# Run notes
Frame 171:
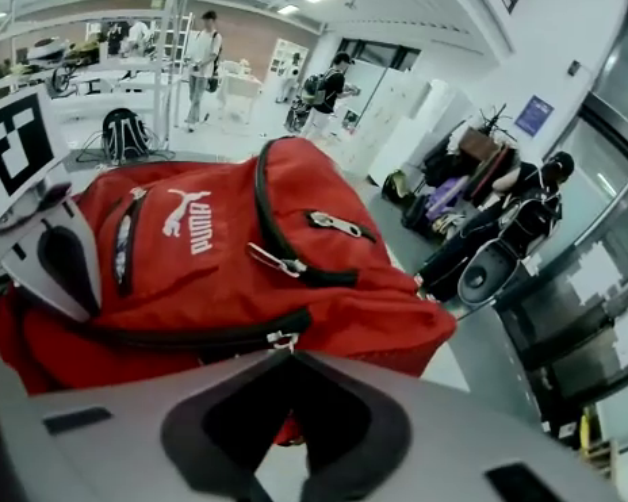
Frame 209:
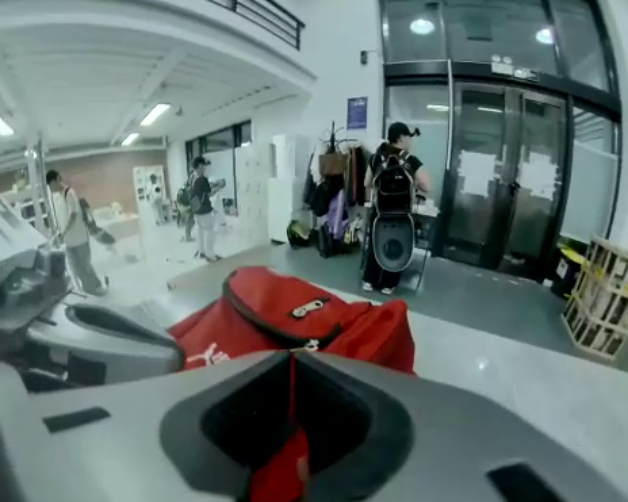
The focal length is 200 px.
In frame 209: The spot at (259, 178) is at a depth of three hundred nineteen centimetres.
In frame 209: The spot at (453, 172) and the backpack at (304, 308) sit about three hundred nine centimetres from each other.
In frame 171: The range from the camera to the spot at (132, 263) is fourteen centimetres.
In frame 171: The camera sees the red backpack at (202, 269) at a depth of sixteen centimetres.
